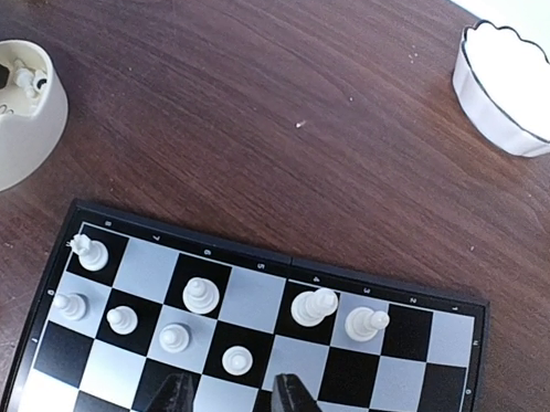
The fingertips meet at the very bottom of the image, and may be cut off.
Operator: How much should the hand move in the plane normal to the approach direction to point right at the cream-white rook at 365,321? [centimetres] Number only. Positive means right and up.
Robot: [7.3, -5.1]
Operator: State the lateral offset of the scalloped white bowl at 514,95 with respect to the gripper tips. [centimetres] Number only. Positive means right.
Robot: 27.9
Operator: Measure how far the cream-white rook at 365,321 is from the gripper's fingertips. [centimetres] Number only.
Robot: 11.9
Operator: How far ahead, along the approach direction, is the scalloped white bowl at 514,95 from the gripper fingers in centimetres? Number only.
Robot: 23.6
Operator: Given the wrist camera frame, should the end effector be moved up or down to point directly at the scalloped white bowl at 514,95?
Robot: up
